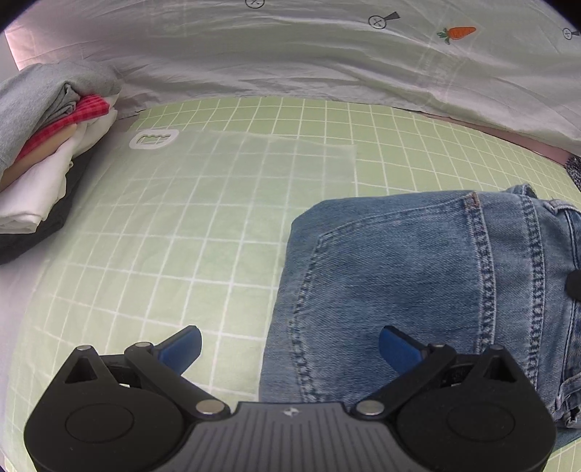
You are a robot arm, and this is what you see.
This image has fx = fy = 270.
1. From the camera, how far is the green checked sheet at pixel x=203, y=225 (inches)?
Approximately 11.0 in.
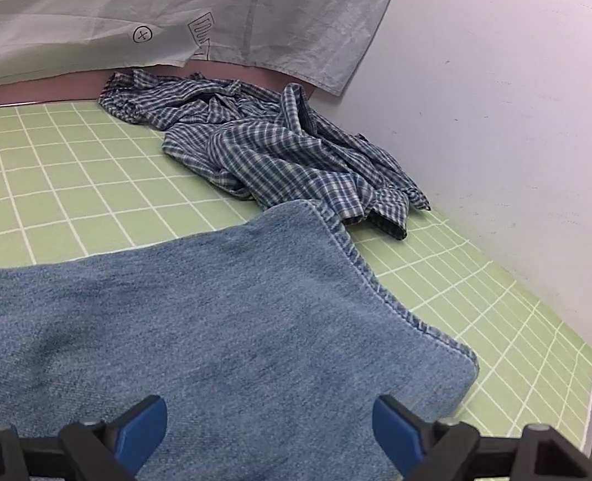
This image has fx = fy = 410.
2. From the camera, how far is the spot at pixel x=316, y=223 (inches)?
Approximately 13.0 in.
